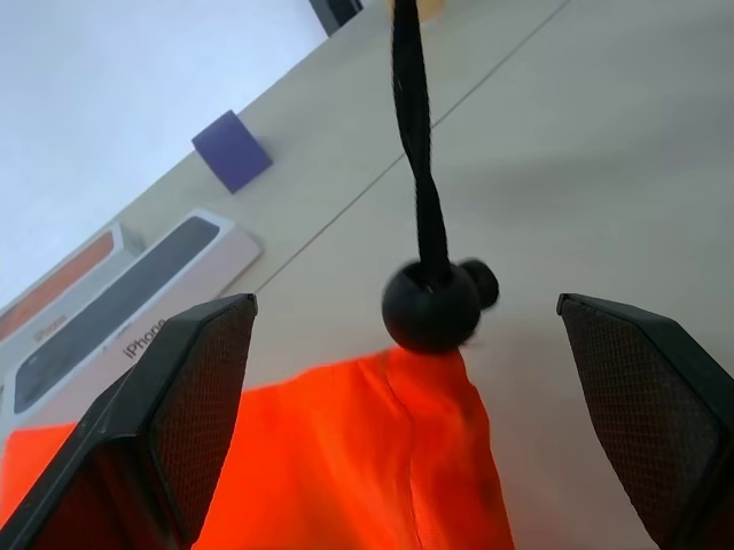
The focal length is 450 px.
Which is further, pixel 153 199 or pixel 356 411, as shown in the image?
pixel 153 199

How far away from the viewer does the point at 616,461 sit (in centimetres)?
8.0

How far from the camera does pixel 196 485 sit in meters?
0.069

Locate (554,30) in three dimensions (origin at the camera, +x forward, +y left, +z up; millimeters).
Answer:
(310, -130, 170)

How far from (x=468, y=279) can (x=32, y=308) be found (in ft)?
1.354

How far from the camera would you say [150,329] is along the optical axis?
27.2cm

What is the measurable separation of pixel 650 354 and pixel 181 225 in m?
0.329

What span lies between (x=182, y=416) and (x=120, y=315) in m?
0.248

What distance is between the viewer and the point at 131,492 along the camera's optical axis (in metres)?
0.059

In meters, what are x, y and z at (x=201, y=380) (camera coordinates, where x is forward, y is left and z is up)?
(0.072, 0.026, -0.017)

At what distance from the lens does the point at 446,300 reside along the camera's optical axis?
0.104 m

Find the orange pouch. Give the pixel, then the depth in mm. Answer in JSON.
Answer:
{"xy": [345, 460], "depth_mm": 131}

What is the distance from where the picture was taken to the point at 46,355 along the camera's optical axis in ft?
0.967

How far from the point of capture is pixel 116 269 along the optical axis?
0.375 meters

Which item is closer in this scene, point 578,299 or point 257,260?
point 578,299

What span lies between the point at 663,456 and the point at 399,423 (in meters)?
0.070

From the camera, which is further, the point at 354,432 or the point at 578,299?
the point at 354,432

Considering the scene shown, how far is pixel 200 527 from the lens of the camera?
0.071 metres
